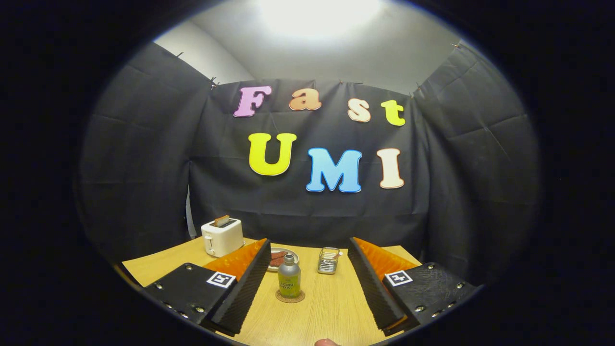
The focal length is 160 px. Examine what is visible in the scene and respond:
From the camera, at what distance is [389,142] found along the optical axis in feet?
2.887

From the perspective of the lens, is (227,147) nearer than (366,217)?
No

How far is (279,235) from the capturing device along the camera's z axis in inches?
34.67

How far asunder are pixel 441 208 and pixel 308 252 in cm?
76.3

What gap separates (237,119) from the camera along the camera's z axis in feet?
3.342

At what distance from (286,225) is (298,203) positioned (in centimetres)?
17.0

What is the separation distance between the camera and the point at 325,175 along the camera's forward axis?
899 millimetres

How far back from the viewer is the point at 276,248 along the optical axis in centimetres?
67.5

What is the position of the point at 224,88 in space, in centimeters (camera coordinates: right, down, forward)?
(-81.3, -97.3, 106.4)

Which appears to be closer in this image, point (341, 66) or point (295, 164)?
point (295, 164)

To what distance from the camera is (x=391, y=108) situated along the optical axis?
3.000 feet

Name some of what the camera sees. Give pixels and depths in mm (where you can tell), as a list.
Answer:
- bottle [289,277]: 323 mm
- coaster [290,301]

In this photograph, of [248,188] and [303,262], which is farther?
[248,188]

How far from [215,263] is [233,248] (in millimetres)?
672

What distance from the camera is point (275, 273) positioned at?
0.479 meters

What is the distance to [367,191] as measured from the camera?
2.804ft

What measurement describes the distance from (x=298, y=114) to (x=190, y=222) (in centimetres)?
127.7

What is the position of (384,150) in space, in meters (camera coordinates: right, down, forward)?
(0.441, -0.200, 0.868)
